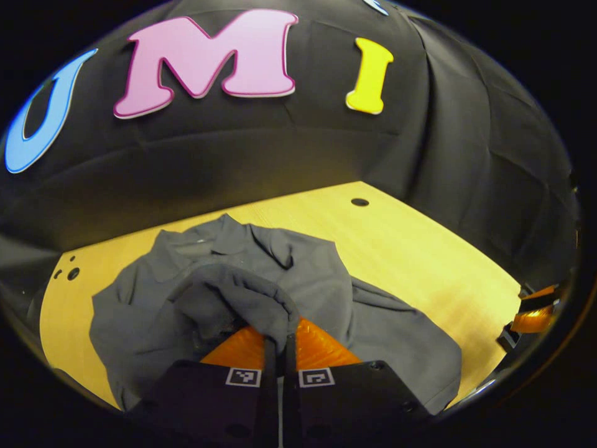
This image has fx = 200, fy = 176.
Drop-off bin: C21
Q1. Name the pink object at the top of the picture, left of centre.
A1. It is a pink letter M.

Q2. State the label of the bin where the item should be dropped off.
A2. The drop-off bin is C21.

Q3. What's the z-distance of the grey sleeve near (239, 295) from the camera (metres)?
A3. 0.133

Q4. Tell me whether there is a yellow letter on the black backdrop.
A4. Yes, there is a yellow letter on the backdrop.

Q5. From this vantage point, how far off is the pale wooden table near (431, 261) (metres)?
A5. 0.355

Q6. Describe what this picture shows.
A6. A gripper with orange parts holds part of a dark grey collared garment lying on a pale wooden table, with colourful letters on a black cloth backdrop behind it.

Q7. Based on this photo, what's the distance between the grey sleeve near (239, 295) and the pale wooden table near (431, 261) (metres)?
A7. 0.402

Q8. Camera distance of the surface at (159, 109) (metres)?
A8. 0.241

